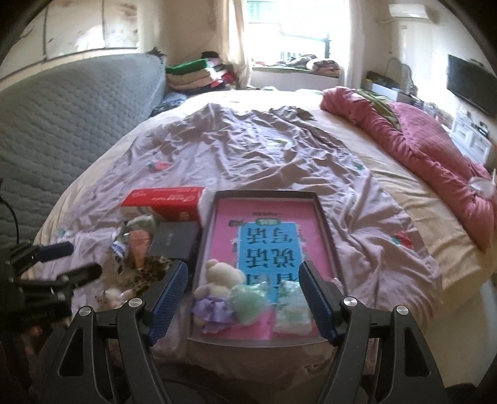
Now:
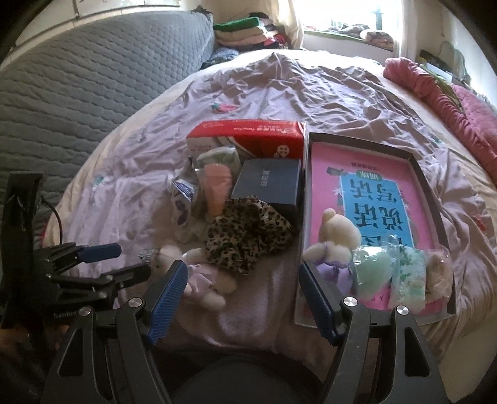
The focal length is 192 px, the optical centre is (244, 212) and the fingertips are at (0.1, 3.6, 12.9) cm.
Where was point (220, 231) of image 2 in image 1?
[142, 278]
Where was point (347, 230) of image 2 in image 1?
[224, 274]
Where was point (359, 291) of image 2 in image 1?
[239, 317]
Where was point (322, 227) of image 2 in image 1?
[207, 273]
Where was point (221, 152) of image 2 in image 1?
[142, 219]
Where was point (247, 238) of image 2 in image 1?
[158, 282]
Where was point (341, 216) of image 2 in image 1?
[222, 264]
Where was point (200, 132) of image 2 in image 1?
[129, 202]
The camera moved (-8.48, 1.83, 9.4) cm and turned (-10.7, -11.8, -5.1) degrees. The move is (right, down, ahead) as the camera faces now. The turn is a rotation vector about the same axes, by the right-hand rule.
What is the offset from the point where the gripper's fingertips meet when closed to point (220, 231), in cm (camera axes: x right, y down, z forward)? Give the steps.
Same point in image 1: (142, 278)
Lens distortion: too large to triangulate
Estimated depth ≈ 20.6 cm
Right of the camera = (x - centre x) · depth / focal length = (220 - 244) · 20.6 / 192 = -2.6 cm
Down from the camera = (y - centre y) · depth / focal length = (231 - 212) · 20.6 / 192 = 2.0 cm
From the fingertips = (right, down, depth) - fingertips = (-2.6, 2.0, 20.6) - (0.1, 3.6, 12.9) = (-2.7, -1.6, 7.7) cm
Would closing now pinch that exact spot? no
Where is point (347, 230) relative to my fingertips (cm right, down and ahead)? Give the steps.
Same point in image 1: (224, 274)
Lens distortion: too large to triangulate
Estimated depth ≈ 18.1 cm
Right of the camera ≈ 10.8 cm
Down from the camera ≈ 1.8 cm
From the fingertips = (right, down, depth) - fingertips = (10.8, 1.8, 18.1) - (0.1, 3.6, 12.9) = (10.7, -1.8, 5.2) cm
Would closing now pinch that exact spot? no
